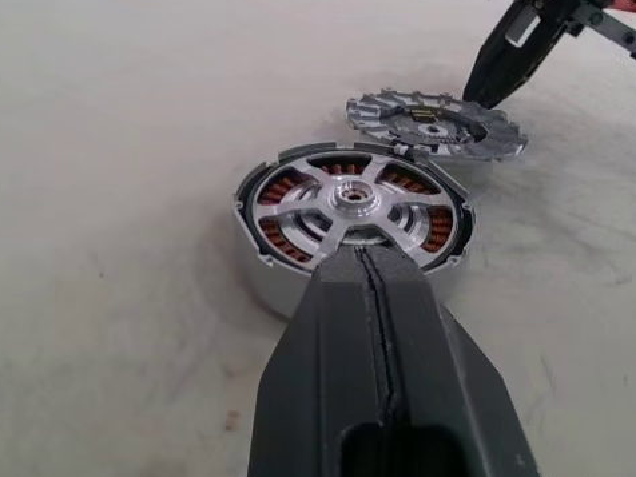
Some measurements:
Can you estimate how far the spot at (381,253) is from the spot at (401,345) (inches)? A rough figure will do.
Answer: Approximately 1 in.
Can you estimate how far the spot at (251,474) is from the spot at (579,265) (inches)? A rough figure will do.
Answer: Approximately 8 in.
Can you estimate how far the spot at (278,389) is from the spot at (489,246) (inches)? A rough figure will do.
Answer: Approximately 8 in.
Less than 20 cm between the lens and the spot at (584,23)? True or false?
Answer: false
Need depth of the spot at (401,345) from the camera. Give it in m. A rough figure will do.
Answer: That's 0.07 m.
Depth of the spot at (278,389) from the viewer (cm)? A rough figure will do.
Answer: Looks like 6 cm.
